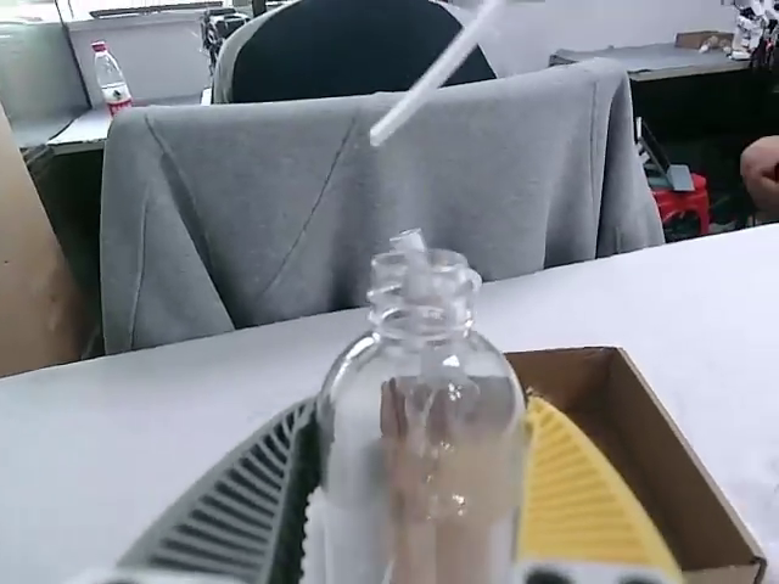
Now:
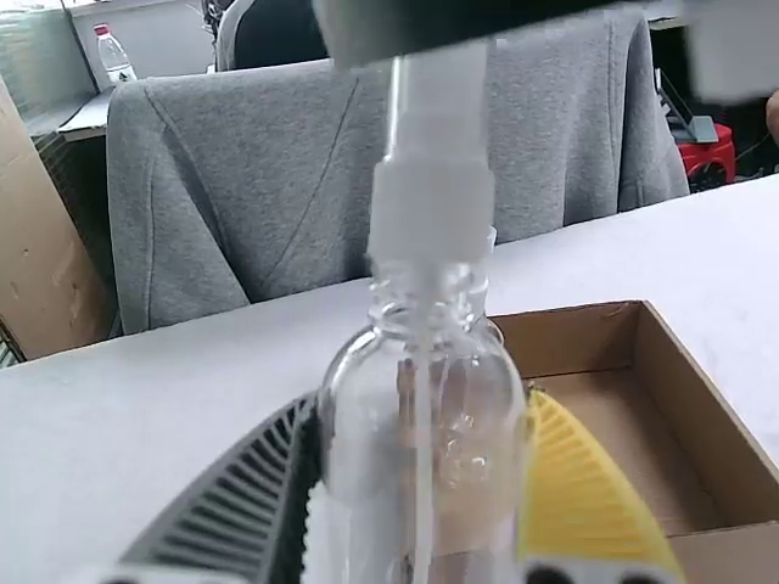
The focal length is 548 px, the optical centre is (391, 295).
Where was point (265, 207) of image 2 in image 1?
[257, 236]
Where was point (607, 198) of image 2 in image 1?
[587, 244]
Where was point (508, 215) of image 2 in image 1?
[492, 256]
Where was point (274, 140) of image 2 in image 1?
[270, 172]
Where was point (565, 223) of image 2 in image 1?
[546, 265]
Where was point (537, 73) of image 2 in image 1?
[524, 123]
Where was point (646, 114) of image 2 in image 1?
[626, 166]
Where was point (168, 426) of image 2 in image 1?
[148, 449]
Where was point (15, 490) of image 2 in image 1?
out of view
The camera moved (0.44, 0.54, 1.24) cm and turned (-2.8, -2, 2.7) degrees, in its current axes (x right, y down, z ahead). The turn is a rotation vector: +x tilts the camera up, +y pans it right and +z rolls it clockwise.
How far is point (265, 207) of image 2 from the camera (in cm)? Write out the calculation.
Same point in image 1: (257, 236)
Lens distortion: small
With the camera's turn undone = (257, 236) rotated by (2.8, 2, -2.7) degrees = (273, 215)
Disparity in x = 273 - 265 = 8 px, too small to triangulate
Estimated depth ~ 52.0 cm
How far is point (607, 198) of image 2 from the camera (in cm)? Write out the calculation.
Same point in image 1: (587, 244)
Lens distortion: small
With the camera's turn undone = (587, 244) rotated by (2.8, 2, -2.7) degrees = (607, 206)
Disparity in y = 206 - 198 = 8 px, too small to triangulate
Estimated depth ~ 60.6 cm
